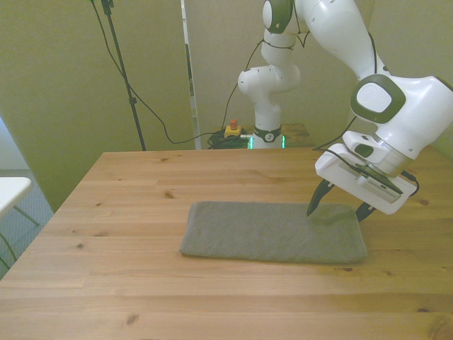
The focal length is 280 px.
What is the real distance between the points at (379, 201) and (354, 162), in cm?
10.7
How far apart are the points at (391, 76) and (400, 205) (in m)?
0.260
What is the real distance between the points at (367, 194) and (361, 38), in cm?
35.4
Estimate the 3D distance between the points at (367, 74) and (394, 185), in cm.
27.9
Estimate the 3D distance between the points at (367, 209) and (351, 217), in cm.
3.8
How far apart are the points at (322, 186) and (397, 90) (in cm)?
22.8
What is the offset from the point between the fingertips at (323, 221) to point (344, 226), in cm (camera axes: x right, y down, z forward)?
4.2, 0.9, -1.3
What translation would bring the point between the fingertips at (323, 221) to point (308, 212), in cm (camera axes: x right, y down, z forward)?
-3.9, -2.4, -1.7
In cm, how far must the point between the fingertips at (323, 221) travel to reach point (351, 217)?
6.0
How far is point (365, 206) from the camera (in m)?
0.600
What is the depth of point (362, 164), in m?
0.545
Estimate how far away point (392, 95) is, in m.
0.505
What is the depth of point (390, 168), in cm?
52.2
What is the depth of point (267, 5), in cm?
75.2
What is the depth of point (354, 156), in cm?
53.9
